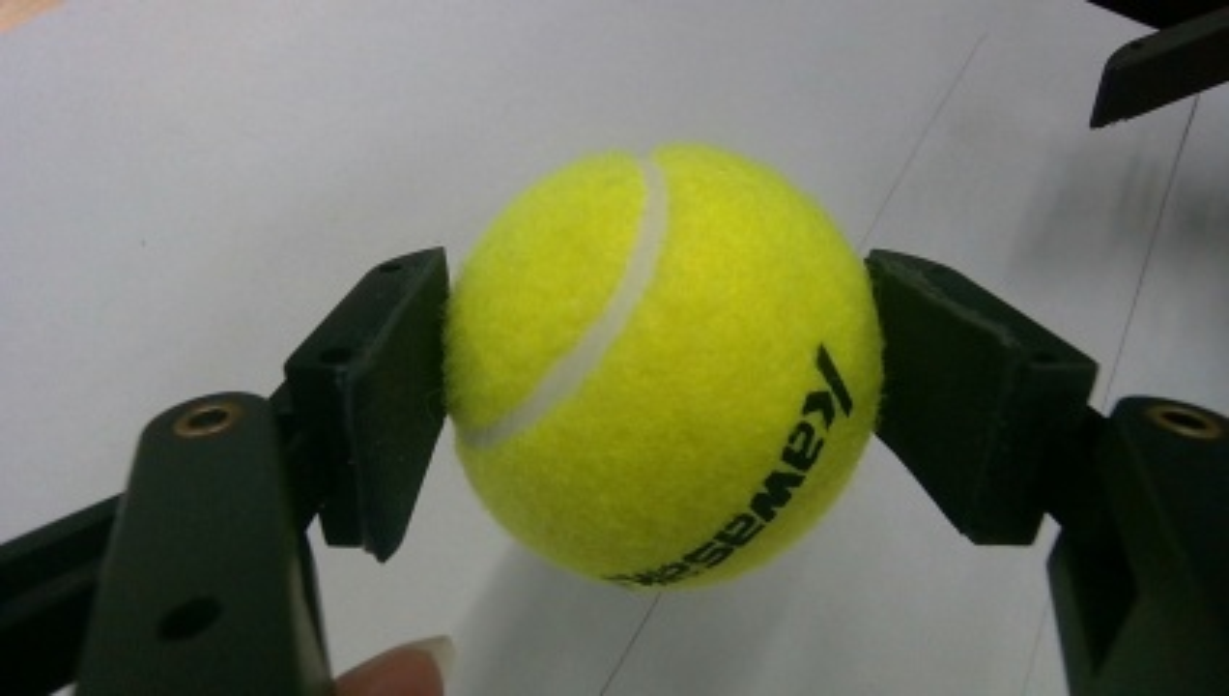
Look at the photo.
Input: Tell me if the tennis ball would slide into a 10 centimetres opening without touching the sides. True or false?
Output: True
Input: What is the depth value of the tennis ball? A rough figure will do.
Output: 8 centimetres or so.
